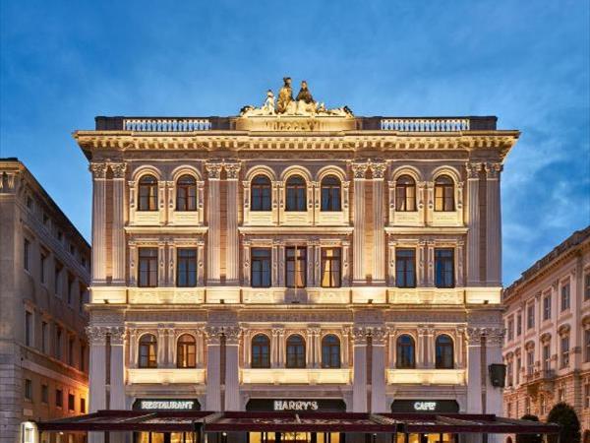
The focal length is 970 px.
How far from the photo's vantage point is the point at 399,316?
53.7 metres

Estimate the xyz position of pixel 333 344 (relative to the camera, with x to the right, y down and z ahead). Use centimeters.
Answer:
(215, 678, 5375)

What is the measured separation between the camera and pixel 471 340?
53344 millimetres

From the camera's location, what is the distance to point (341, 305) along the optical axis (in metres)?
53.3

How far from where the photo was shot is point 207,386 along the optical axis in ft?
174

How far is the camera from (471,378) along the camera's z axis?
53.2m

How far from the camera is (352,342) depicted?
5334 cm

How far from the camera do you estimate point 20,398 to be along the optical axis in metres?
52.6

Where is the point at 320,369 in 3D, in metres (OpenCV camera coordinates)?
(1.38, 8.13, 53.38)

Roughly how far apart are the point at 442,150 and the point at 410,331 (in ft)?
34.1

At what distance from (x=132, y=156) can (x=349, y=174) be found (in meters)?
12.4

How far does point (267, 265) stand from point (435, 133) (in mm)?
11978

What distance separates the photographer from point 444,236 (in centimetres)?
5462

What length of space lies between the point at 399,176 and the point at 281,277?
28.9ft

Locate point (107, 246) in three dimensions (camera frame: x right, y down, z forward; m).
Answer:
(-10.48, 1.40, 54.31)

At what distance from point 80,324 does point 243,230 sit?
852 inches

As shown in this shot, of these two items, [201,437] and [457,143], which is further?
[457,143]

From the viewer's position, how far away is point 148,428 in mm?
43594

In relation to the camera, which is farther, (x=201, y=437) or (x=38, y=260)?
(x=38, y=260)

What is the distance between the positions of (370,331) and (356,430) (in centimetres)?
1051

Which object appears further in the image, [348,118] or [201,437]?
[348,118]
